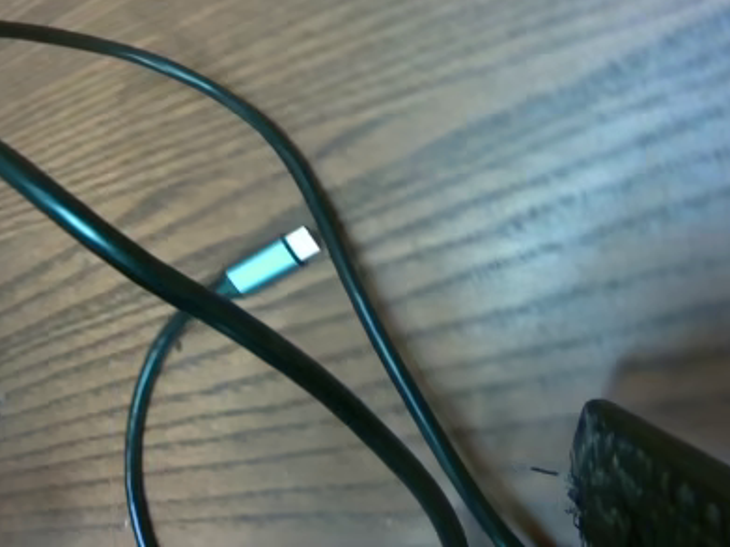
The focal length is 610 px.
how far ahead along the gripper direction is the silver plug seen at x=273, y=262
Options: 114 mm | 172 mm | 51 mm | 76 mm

76 mm

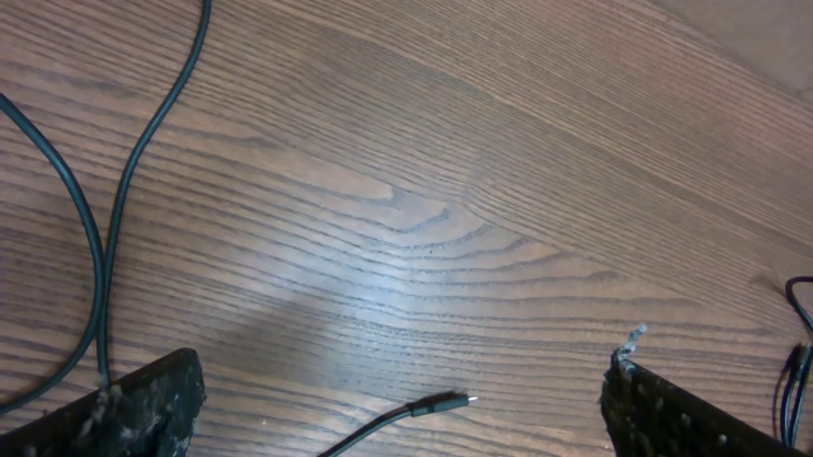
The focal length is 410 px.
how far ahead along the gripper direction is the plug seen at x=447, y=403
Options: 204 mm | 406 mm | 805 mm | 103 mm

103 mm

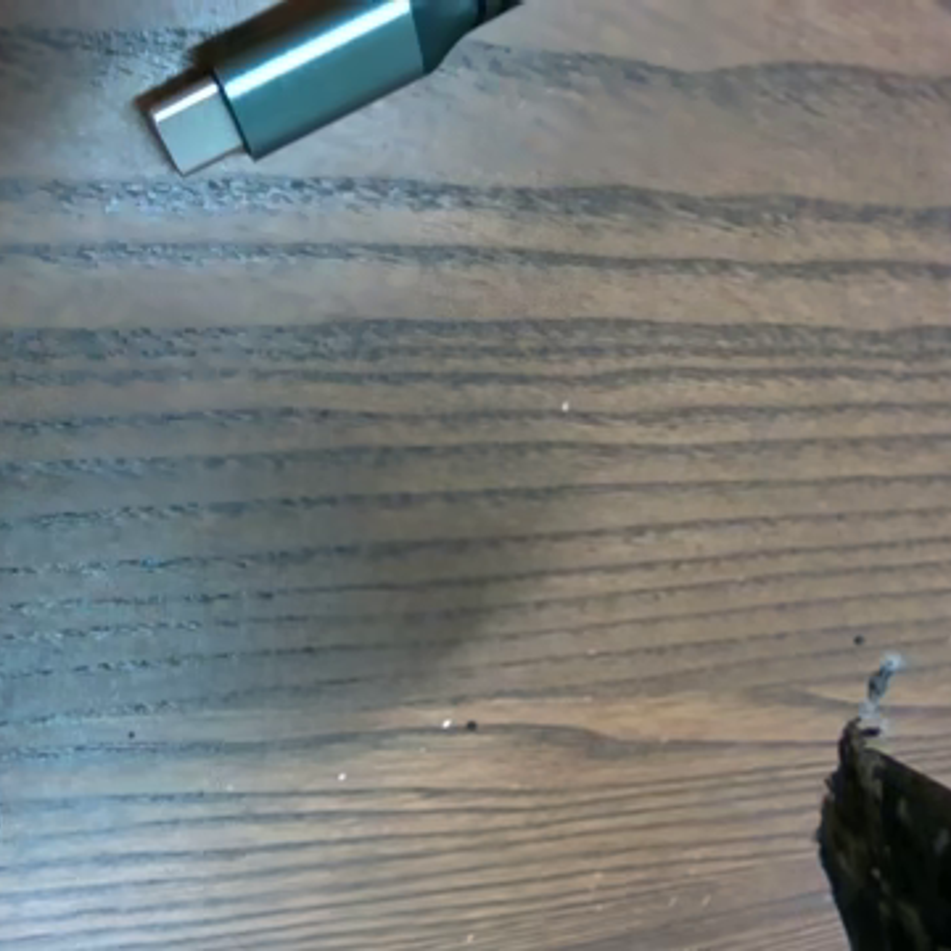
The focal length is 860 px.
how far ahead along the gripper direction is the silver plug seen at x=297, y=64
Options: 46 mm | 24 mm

24 mm

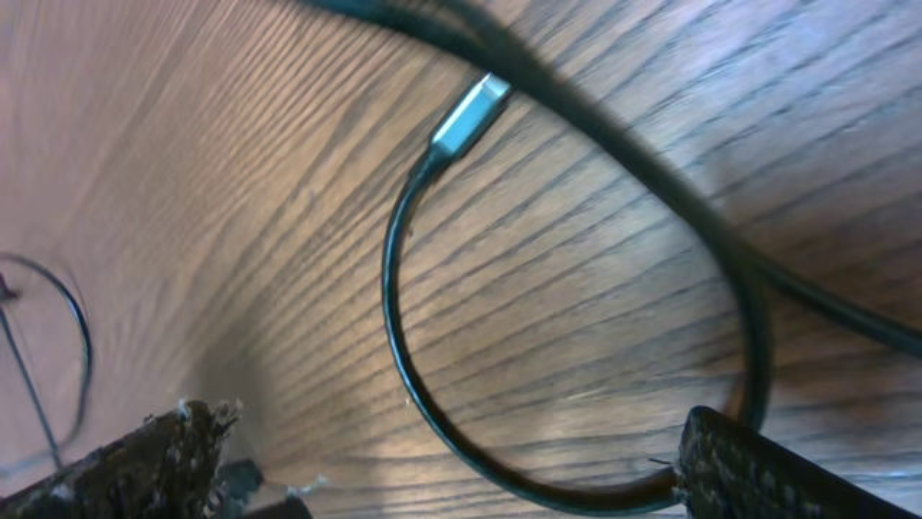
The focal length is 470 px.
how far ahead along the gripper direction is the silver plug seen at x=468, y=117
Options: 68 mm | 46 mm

68 mm

